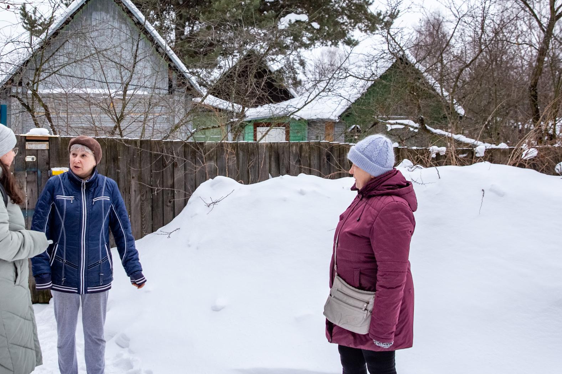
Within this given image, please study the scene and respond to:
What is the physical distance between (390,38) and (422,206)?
5036mm

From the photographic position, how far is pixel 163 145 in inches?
280

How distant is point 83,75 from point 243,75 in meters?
3.91

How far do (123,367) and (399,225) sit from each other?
2.57 metres

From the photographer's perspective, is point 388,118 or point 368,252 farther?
point 388,118

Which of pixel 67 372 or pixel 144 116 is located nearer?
pixel 67 372

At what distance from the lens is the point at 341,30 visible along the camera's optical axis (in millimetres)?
21222

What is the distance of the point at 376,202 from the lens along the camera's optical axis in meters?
3.35

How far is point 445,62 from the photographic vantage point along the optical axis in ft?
33.2

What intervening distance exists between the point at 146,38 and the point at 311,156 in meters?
6.18

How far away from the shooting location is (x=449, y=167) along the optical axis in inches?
241

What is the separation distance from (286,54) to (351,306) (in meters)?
15.8

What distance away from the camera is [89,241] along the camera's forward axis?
12.9ft

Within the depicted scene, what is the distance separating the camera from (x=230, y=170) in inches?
293

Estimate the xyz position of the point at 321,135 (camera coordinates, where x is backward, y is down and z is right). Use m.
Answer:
(-27.98, -2.32, 1.77)

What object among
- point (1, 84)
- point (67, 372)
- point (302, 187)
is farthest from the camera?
point (1, 84)

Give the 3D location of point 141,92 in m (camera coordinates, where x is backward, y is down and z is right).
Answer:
(-14.48, -2.29, -3.35)

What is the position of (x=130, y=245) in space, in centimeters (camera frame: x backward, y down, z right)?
(-412, 40, -102)

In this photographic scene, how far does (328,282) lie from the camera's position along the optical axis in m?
5.27

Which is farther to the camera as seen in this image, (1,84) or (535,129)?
(1,84)

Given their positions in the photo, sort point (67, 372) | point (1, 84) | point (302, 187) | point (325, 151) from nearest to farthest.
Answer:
point (67, 372) → point (302, 187) → point (325, 151) → point (1, 84)

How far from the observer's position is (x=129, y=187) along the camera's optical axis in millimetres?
6903

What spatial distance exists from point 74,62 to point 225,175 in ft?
15.3
